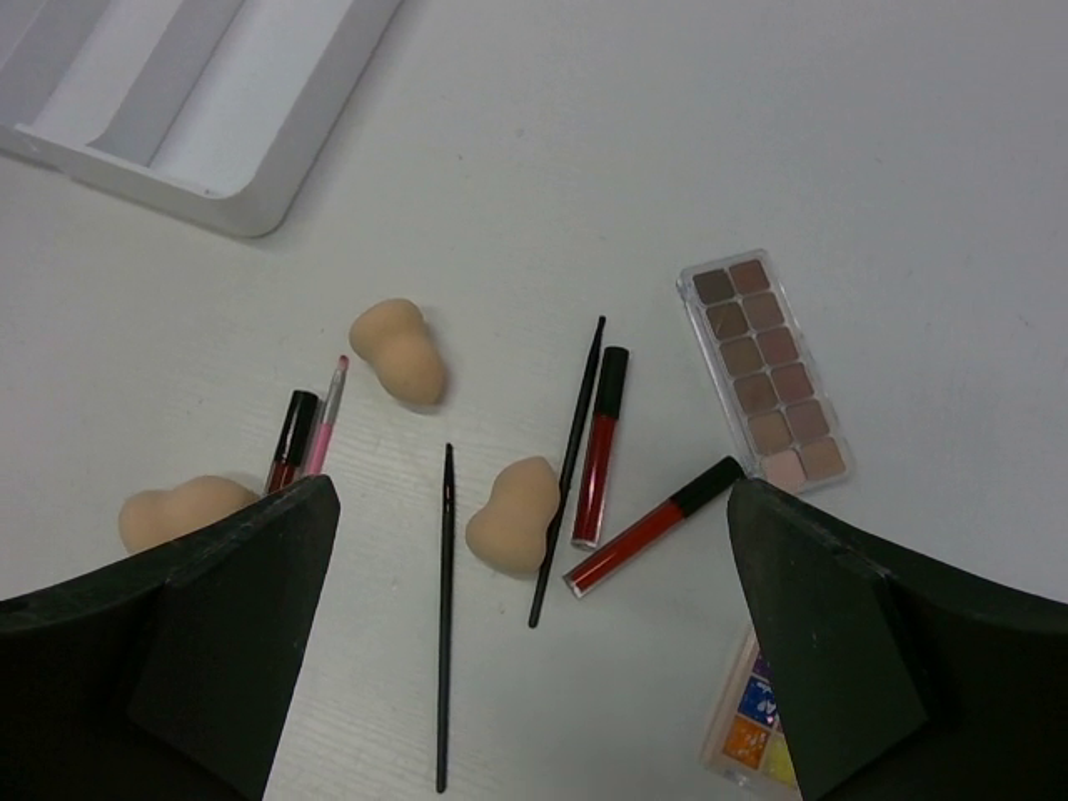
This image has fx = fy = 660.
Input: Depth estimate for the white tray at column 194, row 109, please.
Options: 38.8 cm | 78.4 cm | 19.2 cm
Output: 38.8 cm
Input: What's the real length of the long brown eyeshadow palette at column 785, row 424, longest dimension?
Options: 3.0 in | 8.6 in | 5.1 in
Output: 5.1 in
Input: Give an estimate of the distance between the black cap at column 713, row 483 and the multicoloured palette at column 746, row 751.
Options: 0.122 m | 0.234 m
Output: 0.122 m
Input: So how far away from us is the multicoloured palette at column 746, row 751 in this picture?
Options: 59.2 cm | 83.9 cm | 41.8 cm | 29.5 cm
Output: 29.5 cm
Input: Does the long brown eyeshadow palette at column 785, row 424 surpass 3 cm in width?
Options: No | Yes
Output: Yes
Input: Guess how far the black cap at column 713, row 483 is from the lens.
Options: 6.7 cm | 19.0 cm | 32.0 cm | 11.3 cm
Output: 32.0 cm
